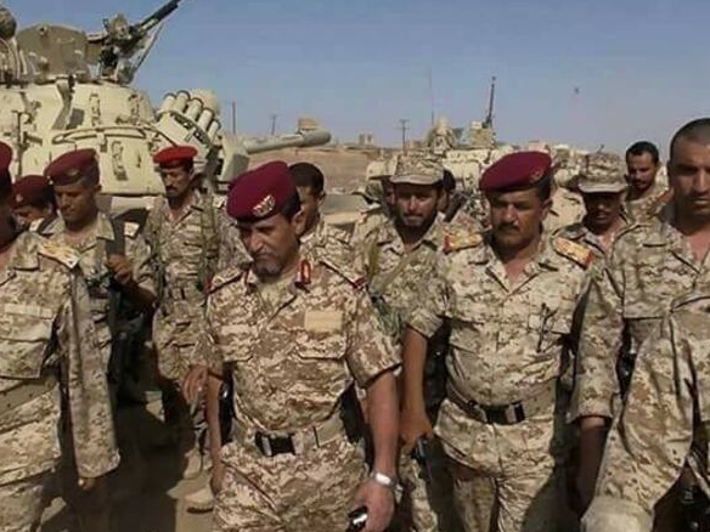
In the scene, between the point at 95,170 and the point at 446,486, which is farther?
the point at 95,170

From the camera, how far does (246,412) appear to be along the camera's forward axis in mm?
3397

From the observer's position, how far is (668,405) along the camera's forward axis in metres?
2.28

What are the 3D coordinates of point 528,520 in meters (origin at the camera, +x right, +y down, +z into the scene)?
(0.69, 1.01, 3.66)

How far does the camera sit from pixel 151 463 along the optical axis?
263 inches

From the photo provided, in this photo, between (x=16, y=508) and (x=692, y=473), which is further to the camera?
(x=16, y=508)

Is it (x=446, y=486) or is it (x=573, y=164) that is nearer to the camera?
(x=446, y=486)

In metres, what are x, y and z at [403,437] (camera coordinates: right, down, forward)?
(0.20, 0.74, 3.93)

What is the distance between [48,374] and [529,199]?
6.76ft

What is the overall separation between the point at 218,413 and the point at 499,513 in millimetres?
1217

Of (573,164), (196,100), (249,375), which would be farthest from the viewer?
(573,164)

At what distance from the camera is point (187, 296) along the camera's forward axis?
6463 mm

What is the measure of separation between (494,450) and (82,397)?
170 centimetres

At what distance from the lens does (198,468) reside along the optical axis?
6576 mm

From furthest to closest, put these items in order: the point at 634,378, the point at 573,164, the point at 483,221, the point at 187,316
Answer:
1. the point at 573,164
2. the point at 483,221
3. the point at 187,316
4. the point at 634,378

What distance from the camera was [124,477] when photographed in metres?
6.32

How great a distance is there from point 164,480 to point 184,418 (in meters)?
0.74

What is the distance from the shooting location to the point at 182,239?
20.9 feet

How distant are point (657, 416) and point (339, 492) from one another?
1.45 metres

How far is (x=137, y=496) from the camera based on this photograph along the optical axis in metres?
6.10

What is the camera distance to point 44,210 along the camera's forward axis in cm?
578

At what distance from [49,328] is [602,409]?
210 cm

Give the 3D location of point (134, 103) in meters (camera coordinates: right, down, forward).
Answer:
(-2.28, -1.68, 9.43)
